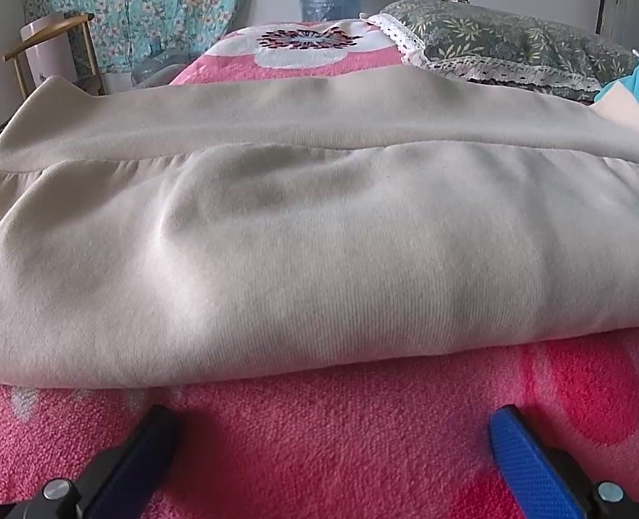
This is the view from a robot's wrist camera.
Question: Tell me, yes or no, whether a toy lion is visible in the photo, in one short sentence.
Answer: No, there is no toy lion in view.

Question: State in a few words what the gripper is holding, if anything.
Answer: Nothing; the jaws are open

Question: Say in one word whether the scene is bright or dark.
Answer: Bright

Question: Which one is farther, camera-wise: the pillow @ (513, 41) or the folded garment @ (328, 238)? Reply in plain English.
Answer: Of the pillow @ (513, 41) and the folded garment @ (328, 238), the one farther from the camera is the pillow.

